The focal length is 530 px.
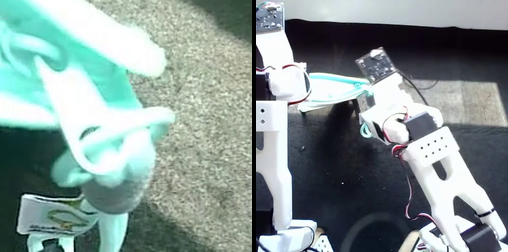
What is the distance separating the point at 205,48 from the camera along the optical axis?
293mm

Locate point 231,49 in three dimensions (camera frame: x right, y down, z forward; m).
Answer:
(0.057, -0.041, 0.294)

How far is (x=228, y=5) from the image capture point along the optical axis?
303 mm

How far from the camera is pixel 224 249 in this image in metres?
0.259

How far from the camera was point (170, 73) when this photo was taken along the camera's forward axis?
0.286 metres

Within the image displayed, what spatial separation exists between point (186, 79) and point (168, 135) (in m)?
0.033

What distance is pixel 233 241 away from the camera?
26.1 centimetres

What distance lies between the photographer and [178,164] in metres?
0.270

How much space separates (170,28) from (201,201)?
9.6 centimetres

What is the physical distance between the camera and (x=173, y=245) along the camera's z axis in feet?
0.842

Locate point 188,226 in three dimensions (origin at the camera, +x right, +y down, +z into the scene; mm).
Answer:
(31, 50, 260)

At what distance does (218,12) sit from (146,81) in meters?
0.058

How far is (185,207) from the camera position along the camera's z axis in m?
0.264

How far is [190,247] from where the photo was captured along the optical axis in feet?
0.844

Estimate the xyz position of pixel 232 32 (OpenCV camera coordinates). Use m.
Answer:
(0.058, -0.051, 0.297)
